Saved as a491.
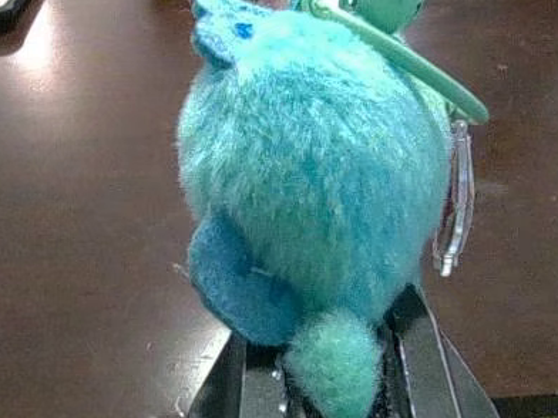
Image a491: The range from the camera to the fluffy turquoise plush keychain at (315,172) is 7.2 cm.
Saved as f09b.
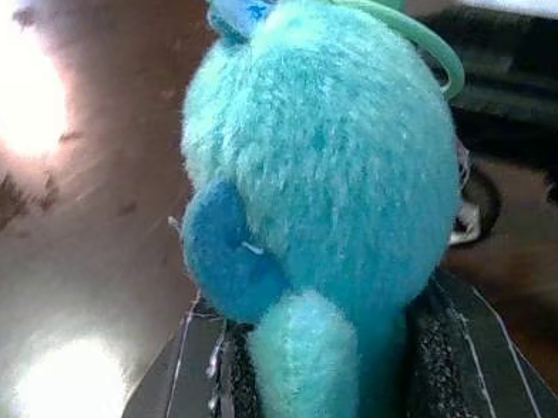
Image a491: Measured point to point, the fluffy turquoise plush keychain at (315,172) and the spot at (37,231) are 22.7 cm apart.
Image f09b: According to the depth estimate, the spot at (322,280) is 7.9 cm from the camera.
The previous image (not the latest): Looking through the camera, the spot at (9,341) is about 21.8 cm away.
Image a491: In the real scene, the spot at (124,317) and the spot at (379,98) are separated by 17.5 cm, point to point.
